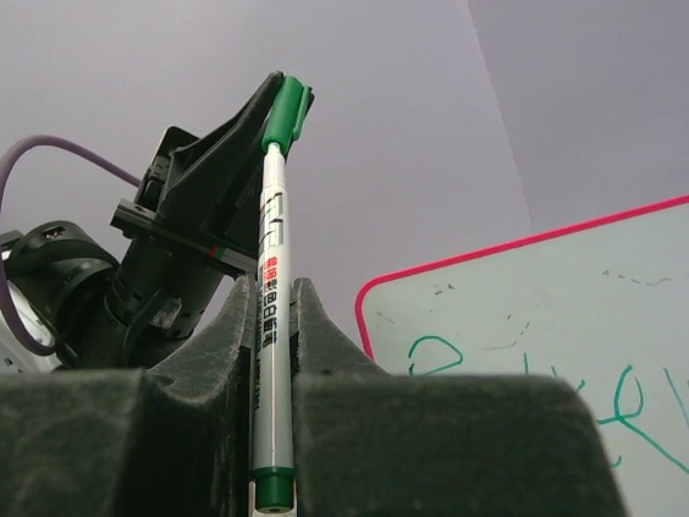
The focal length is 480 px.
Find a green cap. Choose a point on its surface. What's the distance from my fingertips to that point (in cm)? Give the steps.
Where the fingertips would meet: pixel (283, 290), depth ≈ 14.9 cm
Green cap: pixel (291, 104), depth ≈ 20.4 cm
Forward = object depth − fingertip depth = 20.4 − 14.9 = 5.5 cm
Right of the fingertips ≈ 0.1 cm
Down from the fingertips ≈ -7.2 cm
Distance = √(forward² + right² + down²) = √(5.5² + 0.1² + (-7.2)²) = 9.1 cm
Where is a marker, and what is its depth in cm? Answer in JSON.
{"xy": [271, 438], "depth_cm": 9.4}
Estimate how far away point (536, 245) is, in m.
0.357
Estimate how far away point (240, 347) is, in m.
0.093
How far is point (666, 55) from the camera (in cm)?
58.1
